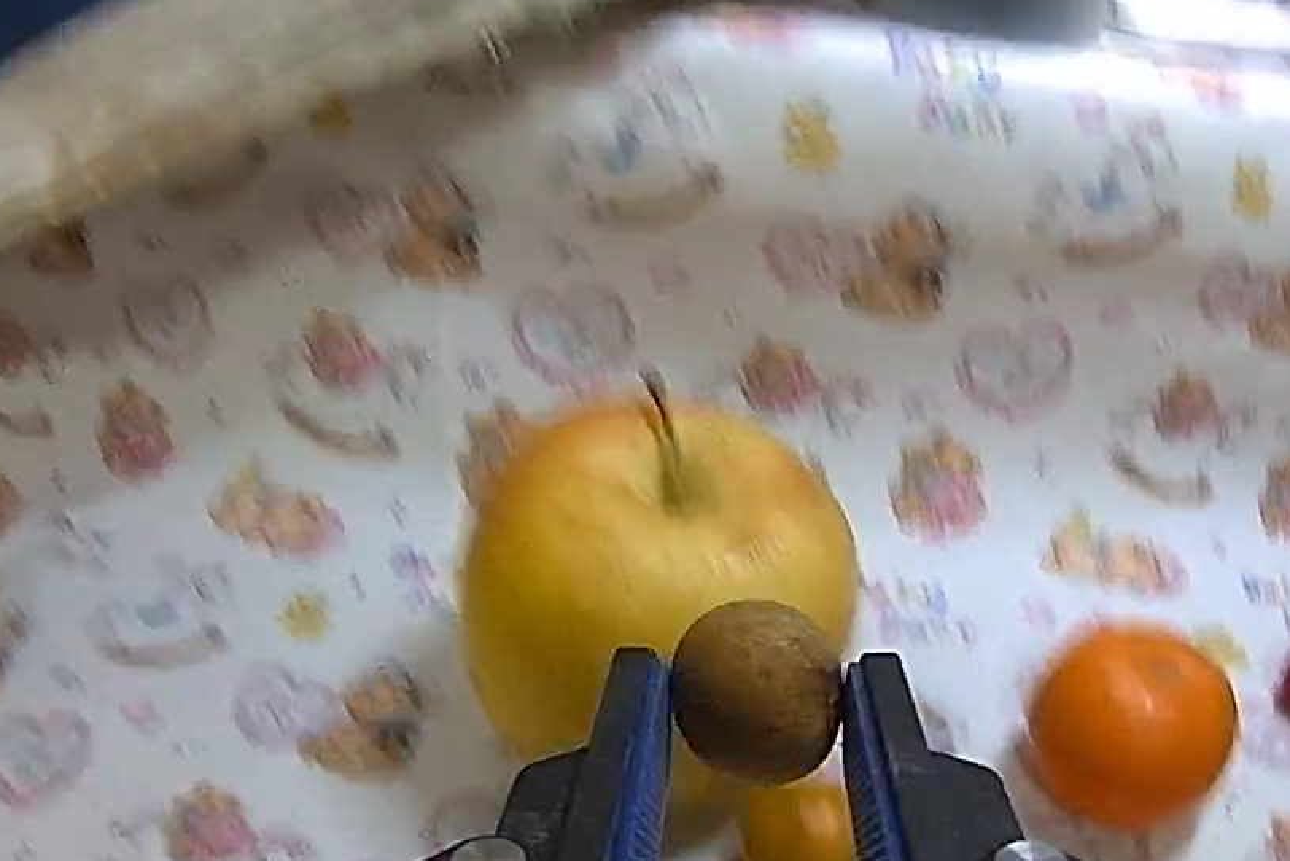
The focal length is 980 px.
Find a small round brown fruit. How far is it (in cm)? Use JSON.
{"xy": [757, 689], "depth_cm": 11.6}
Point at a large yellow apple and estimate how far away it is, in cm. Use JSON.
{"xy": [622, 559], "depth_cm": 18.0}
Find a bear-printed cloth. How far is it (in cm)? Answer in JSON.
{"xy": [113, 638], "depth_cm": 23.4}
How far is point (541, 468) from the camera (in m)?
0.195
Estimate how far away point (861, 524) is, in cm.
29.7
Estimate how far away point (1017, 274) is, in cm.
27.1
